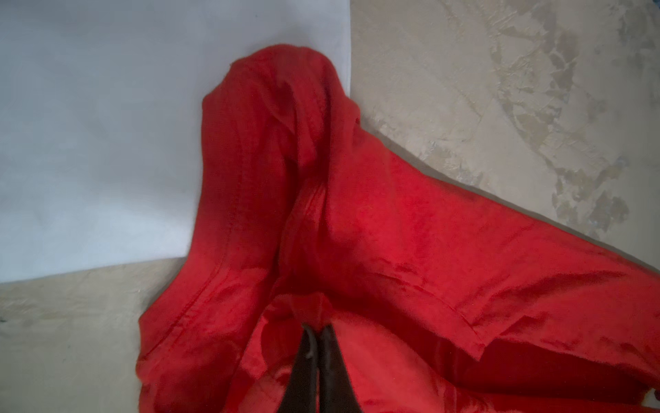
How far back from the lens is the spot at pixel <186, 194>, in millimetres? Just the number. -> 124
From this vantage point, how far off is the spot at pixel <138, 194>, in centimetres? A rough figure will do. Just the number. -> 12
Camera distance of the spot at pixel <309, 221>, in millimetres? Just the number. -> 142
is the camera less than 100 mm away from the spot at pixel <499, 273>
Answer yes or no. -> No
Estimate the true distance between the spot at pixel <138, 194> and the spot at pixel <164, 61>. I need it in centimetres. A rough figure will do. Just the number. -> 6
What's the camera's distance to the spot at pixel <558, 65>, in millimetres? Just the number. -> 210
